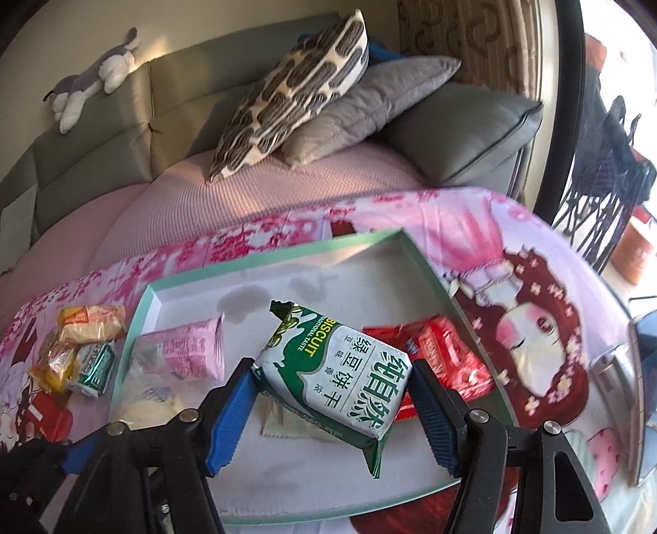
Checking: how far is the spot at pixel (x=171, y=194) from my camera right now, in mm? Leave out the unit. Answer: 488
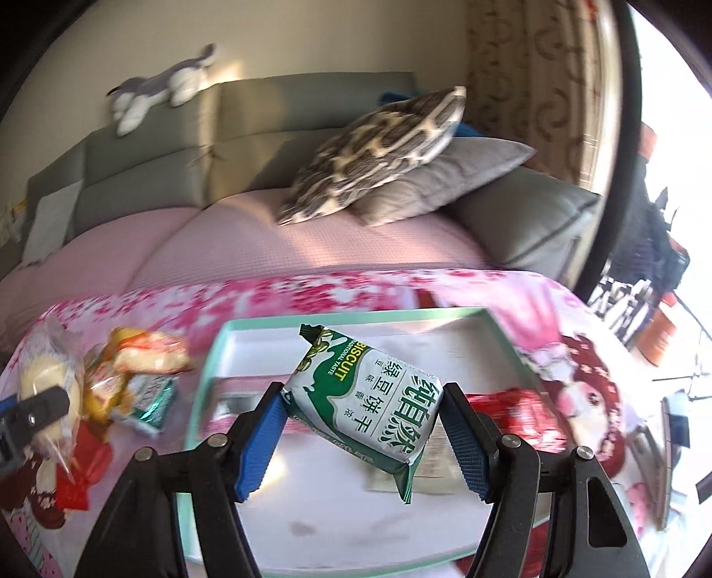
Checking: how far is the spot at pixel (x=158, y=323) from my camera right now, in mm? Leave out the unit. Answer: 289
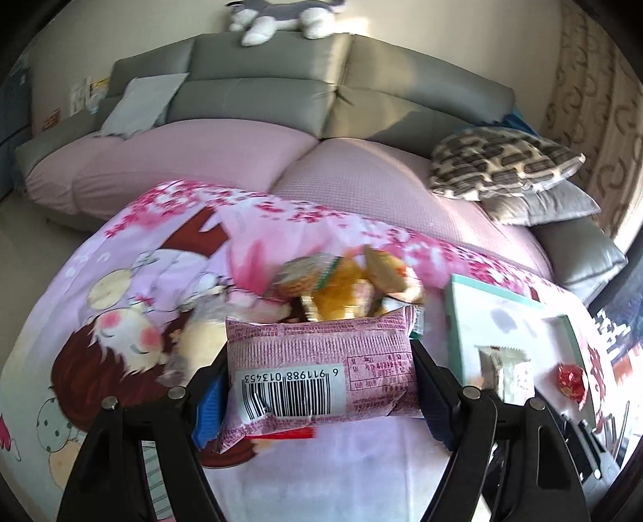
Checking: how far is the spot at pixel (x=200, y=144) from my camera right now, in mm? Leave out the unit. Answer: 611
